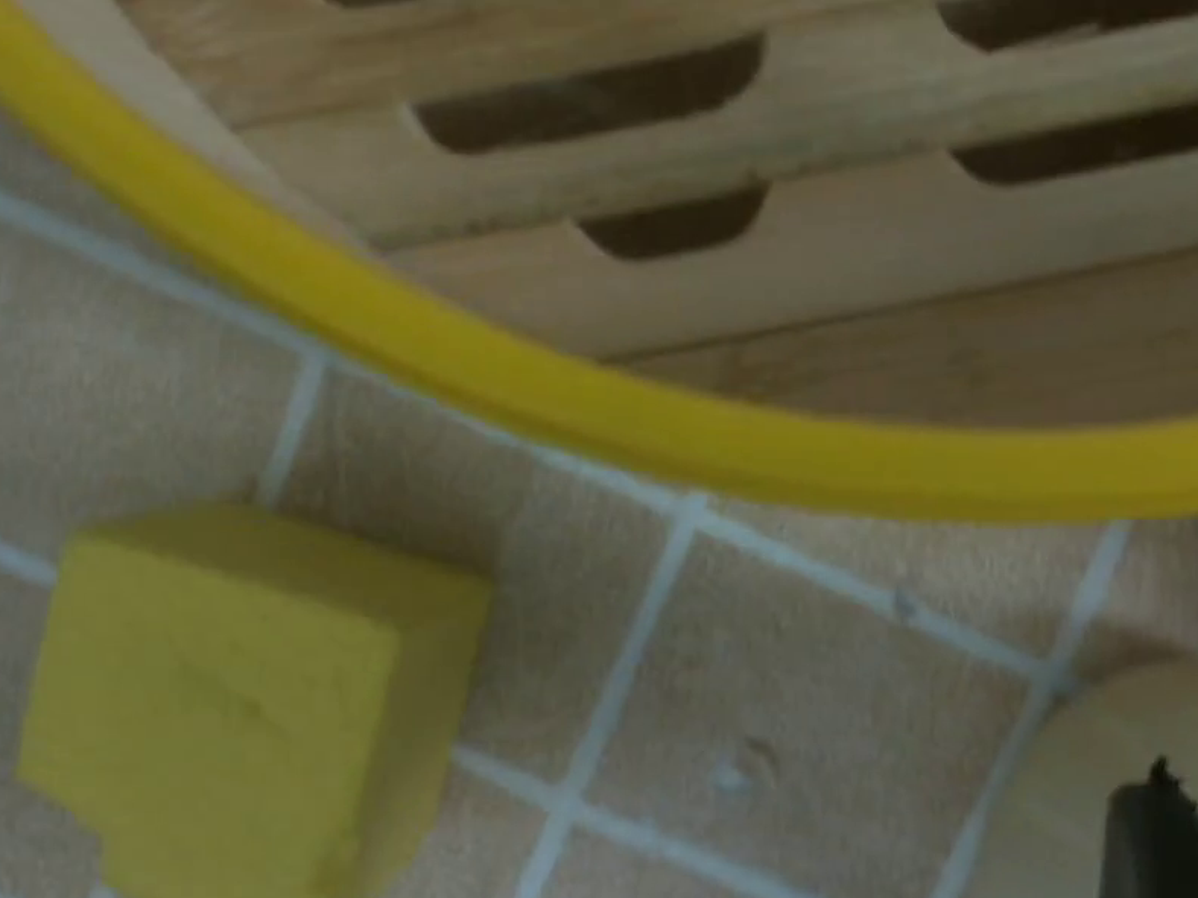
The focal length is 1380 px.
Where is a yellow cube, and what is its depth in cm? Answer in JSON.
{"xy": [256, 658], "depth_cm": 13.6}
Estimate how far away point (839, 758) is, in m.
0.17
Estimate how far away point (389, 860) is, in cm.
15.3
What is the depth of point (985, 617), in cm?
16.8
